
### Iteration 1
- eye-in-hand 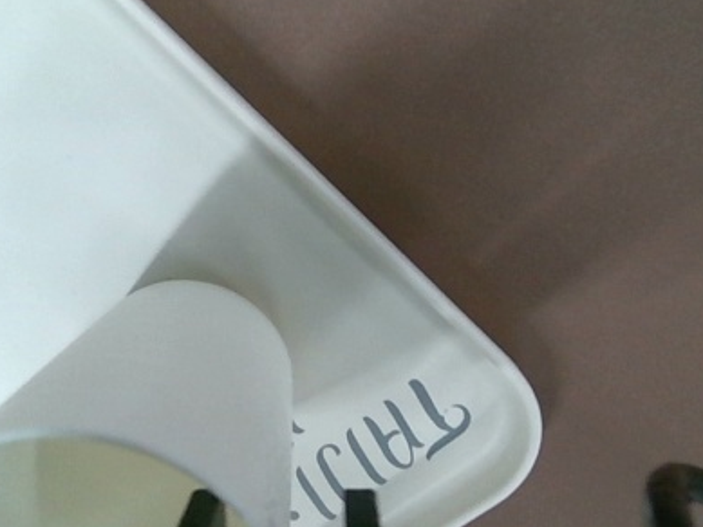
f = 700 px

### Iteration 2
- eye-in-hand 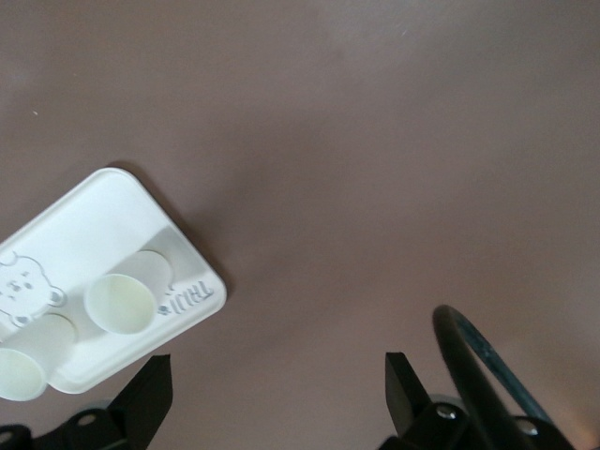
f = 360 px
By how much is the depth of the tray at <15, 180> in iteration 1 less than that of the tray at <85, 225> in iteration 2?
25.0 centimeters
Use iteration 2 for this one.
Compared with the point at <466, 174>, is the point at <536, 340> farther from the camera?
Yes
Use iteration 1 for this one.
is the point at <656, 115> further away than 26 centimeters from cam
No
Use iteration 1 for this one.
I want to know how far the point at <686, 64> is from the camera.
Approx. 17.0 centimeters
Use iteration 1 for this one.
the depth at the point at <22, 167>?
Approx. 18.3 centimeters
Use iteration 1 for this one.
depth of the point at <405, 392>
Approx. 20.6 centimeters
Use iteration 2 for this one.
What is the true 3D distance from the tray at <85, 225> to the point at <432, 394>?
Approx. 52.6 centimeters
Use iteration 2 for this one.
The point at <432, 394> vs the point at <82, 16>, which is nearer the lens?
The point at <82, 16>
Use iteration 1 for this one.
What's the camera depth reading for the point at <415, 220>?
Approx. 19.0 centimeters
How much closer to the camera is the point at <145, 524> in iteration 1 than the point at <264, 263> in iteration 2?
28.2 centimeters
